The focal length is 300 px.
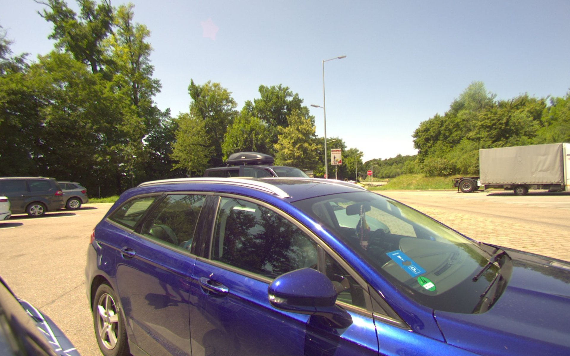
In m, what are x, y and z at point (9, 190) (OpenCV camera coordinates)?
(-11.14, 0.56, 12.17)

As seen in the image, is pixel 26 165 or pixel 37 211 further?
pixel 26 165

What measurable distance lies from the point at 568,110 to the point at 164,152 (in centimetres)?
4663

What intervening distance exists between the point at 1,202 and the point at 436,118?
2064 inches

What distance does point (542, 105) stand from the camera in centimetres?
3806

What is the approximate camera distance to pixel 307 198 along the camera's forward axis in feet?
8.16

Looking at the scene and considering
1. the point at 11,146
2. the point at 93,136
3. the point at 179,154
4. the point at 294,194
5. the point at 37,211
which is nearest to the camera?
the point at 294,194

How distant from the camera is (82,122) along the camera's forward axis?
24962mm

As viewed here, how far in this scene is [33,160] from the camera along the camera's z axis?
2506cm

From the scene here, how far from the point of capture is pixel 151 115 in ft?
122

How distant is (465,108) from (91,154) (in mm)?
51886

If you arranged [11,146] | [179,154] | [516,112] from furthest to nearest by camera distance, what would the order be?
1. [516,112]
2. [179,154]
3. [11,146]

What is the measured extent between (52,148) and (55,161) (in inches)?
60.7

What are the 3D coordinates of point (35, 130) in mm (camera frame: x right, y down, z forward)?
(-18602, -3404, 22499)

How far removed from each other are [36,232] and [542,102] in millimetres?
53326

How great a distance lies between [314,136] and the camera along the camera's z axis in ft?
80.0

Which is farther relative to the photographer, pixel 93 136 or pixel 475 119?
pixel 475 119

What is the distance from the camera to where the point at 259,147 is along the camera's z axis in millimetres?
35818

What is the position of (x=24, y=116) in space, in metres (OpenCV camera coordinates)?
(-22.08, -5.08, 25.58)

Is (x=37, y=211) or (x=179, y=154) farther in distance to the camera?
(x=179, y=154)

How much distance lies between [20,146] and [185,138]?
41.6 feet

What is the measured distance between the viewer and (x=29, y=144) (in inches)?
897

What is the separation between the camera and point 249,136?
115 feet
